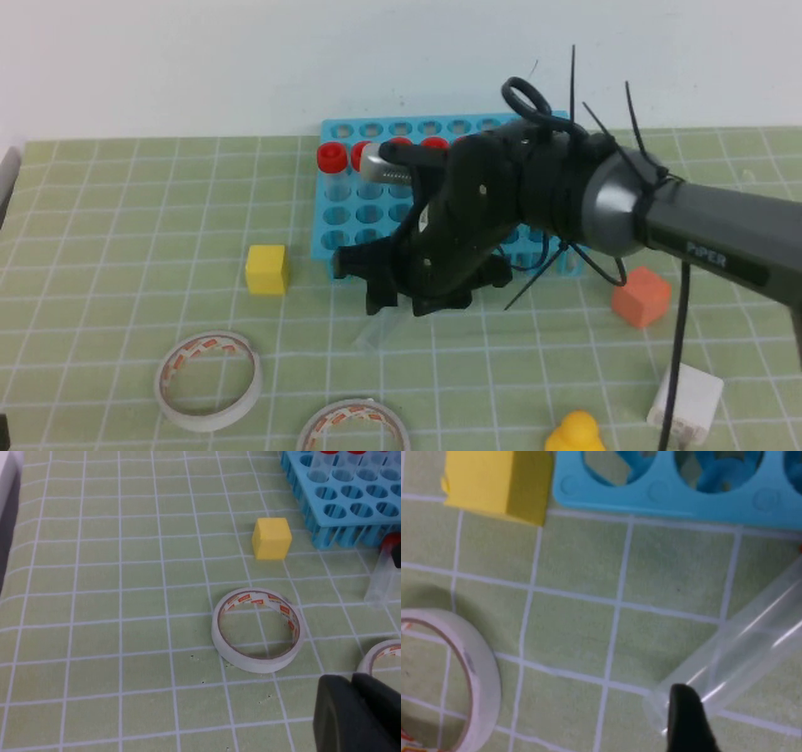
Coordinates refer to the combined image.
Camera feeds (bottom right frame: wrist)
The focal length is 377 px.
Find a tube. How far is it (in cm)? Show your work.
Position in the image: (739, 652)
Edges: (718, 630), (760, 677)
Apparent span = √((760 − 718)² + (677 − 630)²) = 63 px
Physical span ≈ 2.6 cm
Distance from the camera = focal length × physical span ÷ apparent span = 377 × 2.6 ÷ 63 = 15.6 cm
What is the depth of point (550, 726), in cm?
20.2
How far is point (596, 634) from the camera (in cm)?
19.1
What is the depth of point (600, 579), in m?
0.188
